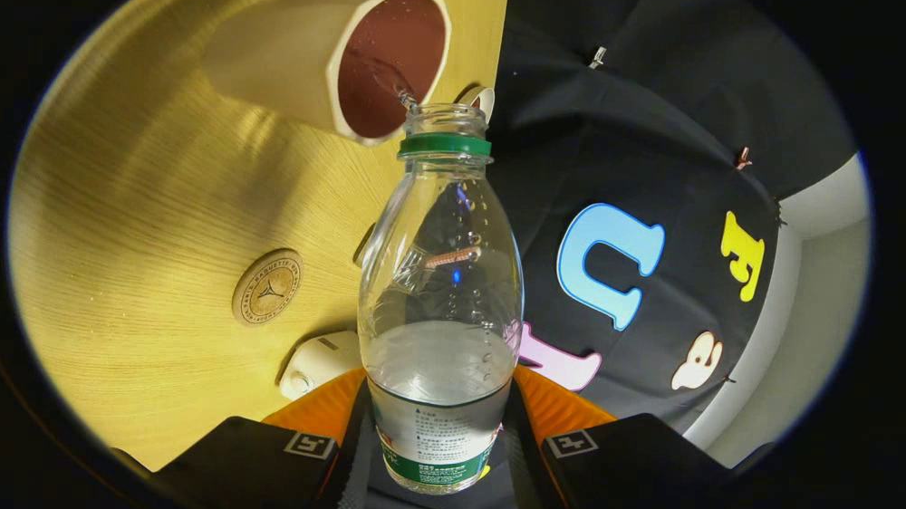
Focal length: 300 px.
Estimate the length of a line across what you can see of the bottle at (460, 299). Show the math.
Actual size: about 5.8 cm
Edges: (359, 295), (522, 302)
Apparent size = sqrt((522 - 359)^2 + (302 - 295)^2) = 163 px
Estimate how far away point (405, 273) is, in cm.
9.5
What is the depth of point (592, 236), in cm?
68.3
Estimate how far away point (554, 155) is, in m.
0.736
